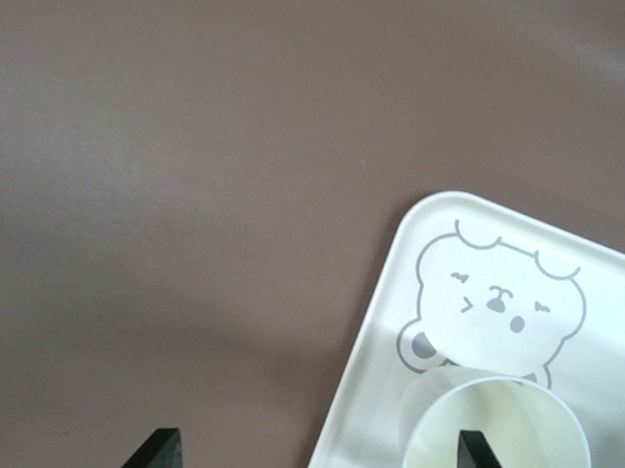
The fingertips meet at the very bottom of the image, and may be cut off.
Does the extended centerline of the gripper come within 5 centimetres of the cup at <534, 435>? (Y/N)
N
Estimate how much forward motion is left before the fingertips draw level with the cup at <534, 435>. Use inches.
2.3 inches
